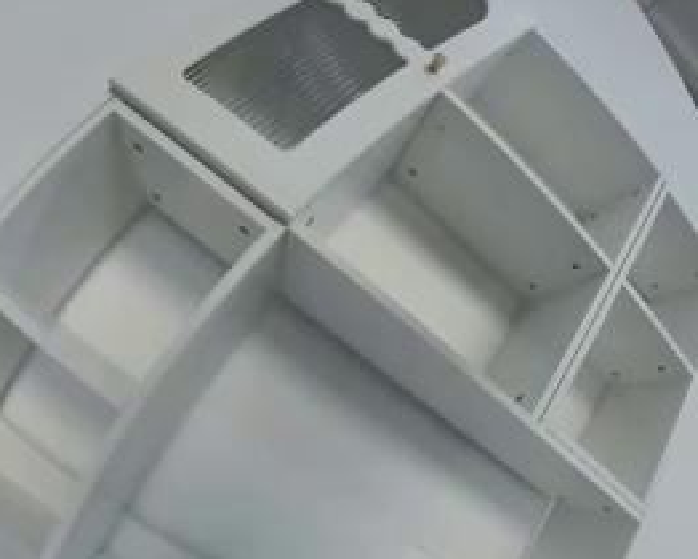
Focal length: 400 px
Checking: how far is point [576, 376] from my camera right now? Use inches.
The camera is 30.5 in from point [576, 376].

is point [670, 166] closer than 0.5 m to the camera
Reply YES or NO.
NO

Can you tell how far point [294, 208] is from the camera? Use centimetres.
About 47.6 cm from the camera.

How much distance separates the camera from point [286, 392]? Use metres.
Somewhere near 0.666 m.

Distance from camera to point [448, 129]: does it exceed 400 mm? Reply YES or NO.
YES

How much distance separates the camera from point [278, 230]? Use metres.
Roughly 0.482 m from the viewpoint.

